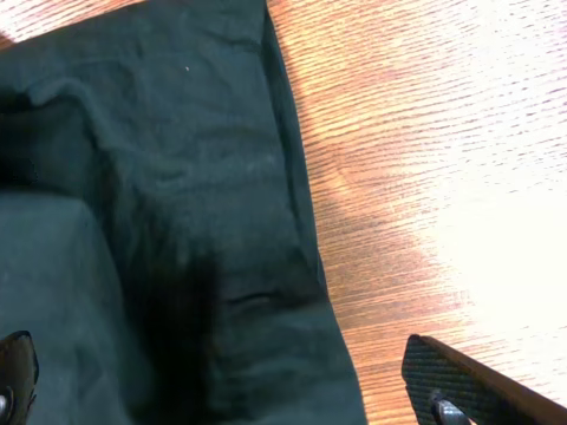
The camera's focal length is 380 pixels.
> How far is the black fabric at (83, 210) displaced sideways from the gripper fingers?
Maybe 8 cm to the left.
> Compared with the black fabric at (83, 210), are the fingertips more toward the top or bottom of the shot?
The fingertips are nearer the bottom of the shot than the black fabric at (83, 210).
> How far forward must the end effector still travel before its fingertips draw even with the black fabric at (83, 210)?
That'd be 11 cm.
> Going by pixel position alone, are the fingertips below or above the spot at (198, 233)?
The fingertips appear below the spot at (198, 233) in the picture.
